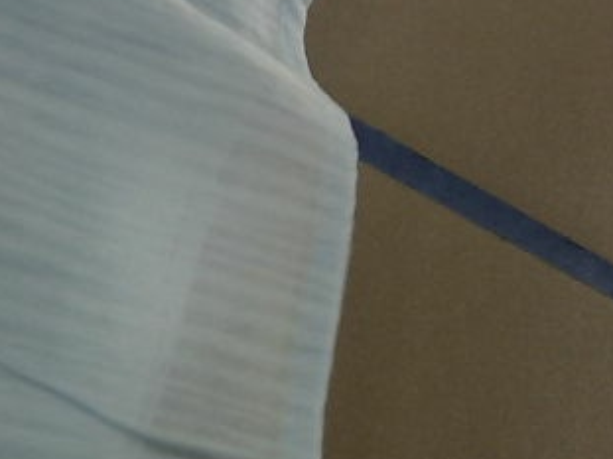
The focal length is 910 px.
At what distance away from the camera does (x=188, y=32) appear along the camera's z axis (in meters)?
0.207

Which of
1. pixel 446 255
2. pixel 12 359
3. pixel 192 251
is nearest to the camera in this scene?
pixel 12 359

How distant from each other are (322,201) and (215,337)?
0.143 ft

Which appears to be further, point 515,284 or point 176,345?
point 515,284

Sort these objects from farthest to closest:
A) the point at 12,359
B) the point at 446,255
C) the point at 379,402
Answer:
the point at 446,255
the point at 379,402
the point at 12,359

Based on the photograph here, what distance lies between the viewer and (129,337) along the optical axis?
18.4 centimetres

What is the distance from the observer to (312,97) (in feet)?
0.730

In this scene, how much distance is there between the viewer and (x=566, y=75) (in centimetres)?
28.3

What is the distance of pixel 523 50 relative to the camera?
0.274 metres

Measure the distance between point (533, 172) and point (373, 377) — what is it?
83 millimetres

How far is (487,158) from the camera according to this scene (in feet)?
0.849

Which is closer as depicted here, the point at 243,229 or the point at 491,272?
the point at 243,229

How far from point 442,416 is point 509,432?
2.3cm

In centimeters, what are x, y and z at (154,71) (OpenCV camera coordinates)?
(-3.3, -3.5, 19.9)

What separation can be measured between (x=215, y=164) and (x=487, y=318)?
89 mm

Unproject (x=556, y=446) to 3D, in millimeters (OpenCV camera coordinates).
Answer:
(66, 58, 253)

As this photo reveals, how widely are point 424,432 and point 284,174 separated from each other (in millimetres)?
73

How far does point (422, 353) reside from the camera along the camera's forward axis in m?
0.233

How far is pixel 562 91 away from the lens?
0.281 m

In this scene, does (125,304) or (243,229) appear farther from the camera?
(243,229)

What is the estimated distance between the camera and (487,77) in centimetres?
26.5

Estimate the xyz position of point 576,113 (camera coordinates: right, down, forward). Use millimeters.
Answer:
(79, -34, 283)

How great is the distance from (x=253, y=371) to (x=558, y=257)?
108mm
